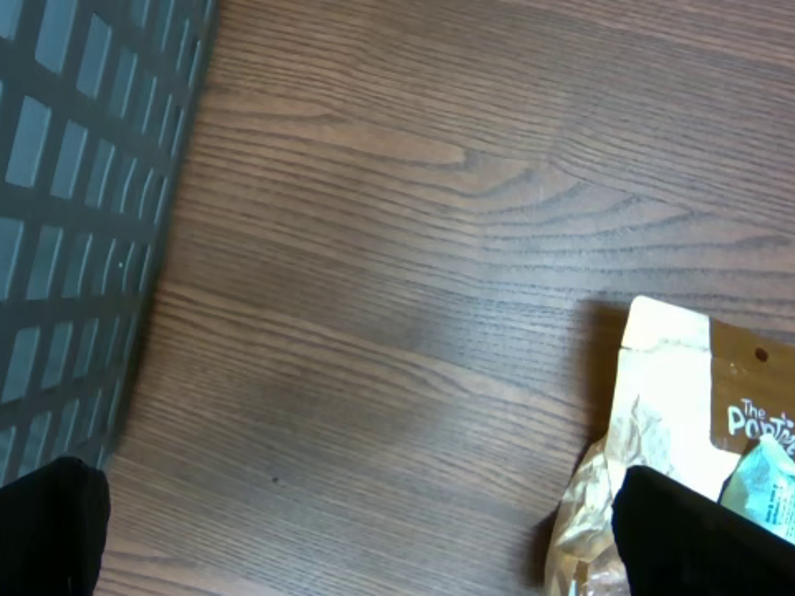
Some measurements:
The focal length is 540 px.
**Question:** What move in the plane perpendicular to the gripper's axis makes the tool tip face the packet at 792,504 head-on in inches? No need to be exact. Answer in JSON. Positive means right and up.
**Answer:** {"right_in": 8, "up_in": -4}

**Question:** The packet at 792,504: still ahead of the fingertips after they advance 8.2 in in the direction they face? Answer in JSON.
**Answer:** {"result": false}

